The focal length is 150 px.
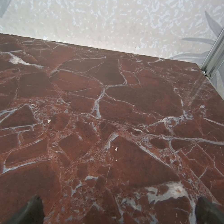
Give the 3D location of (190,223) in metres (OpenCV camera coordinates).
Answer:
(0.085, 0.112, 0.158)

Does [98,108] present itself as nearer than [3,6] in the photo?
Yes

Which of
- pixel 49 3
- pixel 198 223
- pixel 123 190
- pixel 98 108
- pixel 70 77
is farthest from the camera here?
pixel 49 3

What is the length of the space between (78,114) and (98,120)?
0.104ft

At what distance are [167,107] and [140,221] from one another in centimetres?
18.9

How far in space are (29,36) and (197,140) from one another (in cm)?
46.7

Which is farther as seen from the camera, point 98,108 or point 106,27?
point 106,27

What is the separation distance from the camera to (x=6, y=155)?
0.181m

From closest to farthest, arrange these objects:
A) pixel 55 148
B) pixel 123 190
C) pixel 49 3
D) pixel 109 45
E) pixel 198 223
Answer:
pixel 198 223, pixel 123 190, pixel 55 148, pixel 49 3, pixel 109 45

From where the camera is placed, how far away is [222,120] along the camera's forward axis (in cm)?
28.4

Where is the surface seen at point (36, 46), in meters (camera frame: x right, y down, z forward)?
(-0.170, -0.138, 0.357)

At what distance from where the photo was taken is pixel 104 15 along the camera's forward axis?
0.397 meters

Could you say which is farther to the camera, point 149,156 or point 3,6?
point 3,6

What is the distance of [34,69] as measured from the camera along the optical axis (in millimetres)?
300

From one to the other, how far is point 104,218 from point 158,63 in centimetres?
35.6

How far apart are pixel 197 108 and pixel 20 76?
1.108 ft

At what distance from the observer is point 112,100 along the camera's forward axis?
27.4 centimetres

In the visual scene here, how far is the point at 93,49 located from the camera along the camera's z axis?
0.393 m

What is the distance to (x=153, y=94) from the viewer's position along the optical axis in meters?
0.304

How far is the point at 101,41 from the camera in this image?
0.439 metres

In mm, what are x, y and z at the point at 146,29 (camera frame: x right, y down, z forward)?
(96, -211, 420)

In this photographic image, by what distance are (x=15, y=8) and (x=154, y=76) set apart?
0.371m

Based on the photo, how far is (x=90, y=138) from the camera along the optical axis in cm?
21.3
